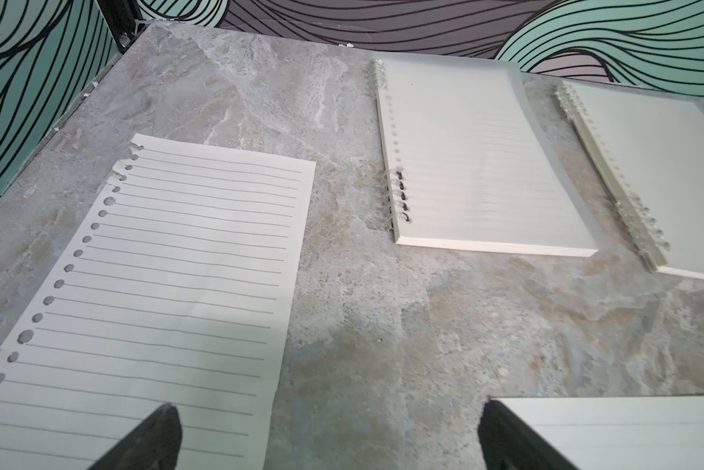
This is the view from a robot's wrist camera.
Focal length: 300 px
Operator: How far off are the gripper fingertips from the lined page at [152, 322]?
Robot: 12.5cm
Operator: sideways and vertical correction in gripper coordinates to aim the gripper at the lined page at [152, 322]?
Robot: 10.0cm left; 2.7cm down
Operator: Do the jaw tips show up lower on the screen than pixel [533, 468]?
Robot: no
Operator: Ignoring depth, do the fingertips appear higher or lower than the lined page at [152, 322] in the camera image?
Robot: lower
